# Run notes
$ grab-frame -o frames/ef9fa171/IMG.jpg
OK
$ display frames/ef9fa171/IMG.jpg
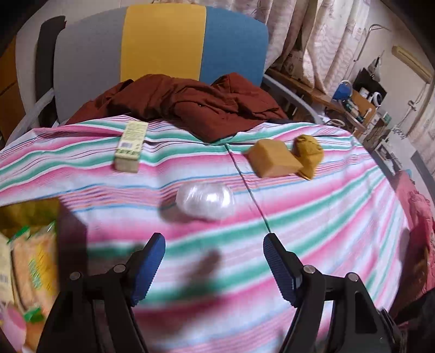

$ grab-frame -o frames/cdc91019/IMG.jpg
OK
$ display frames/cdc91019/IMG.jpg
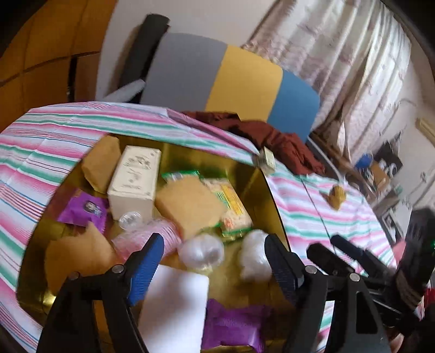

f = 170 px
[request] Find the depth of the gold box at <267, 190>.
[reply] Roughly 9.7 inches.
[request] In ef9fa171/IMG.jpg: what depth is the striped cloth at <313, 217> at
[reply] Depth: 8.5 inches.
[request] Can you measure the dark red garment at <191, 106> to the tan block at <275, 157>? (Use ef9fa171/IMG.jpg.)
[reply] Roughly 5.9 inches in a straight line.
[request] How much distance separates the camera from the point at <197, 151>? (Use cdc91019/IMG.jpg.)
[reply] Its depth is about 10.4 inches.
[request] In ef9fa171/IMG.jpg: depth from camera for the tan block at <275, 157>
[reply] Looks like 8.8 inches.
